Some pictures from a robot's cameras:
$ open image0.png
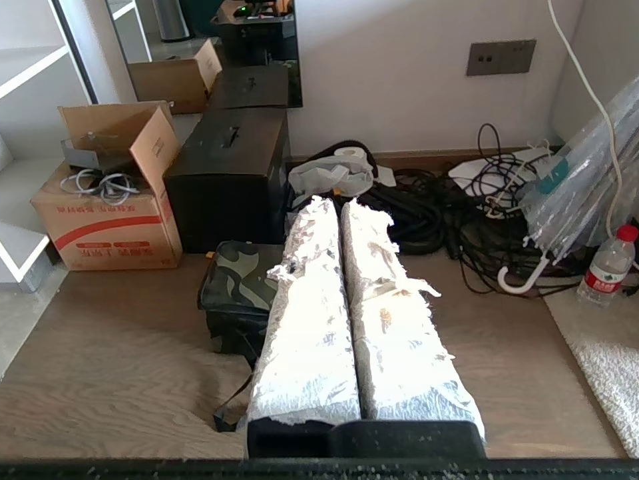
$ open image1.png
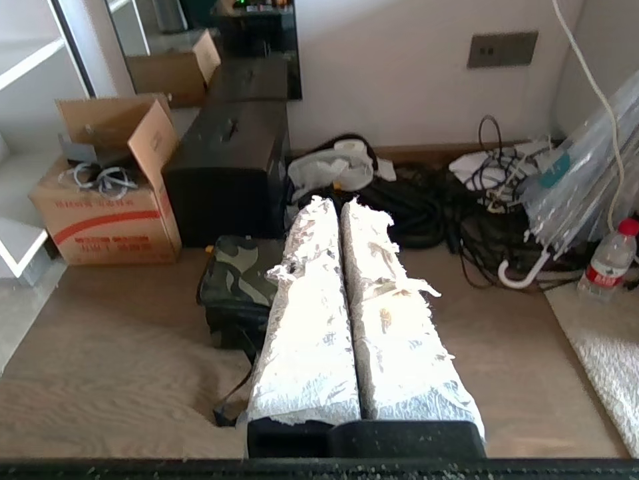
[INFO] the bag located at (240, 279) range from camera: 83.5 centimeters
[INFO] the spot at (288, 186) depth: 123.5 centimeters
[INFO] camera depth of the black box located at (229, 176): 99.9 centimeters
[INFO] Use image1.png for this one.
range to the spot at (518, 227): 113.6 centimeters
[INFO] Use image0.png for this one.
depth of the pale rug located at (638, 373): 85.4 centimeters
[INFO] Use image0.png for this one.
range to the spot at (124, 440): 78.4 centimeters
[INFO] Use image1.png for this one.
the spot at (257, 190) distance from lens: 102.3 centimeters
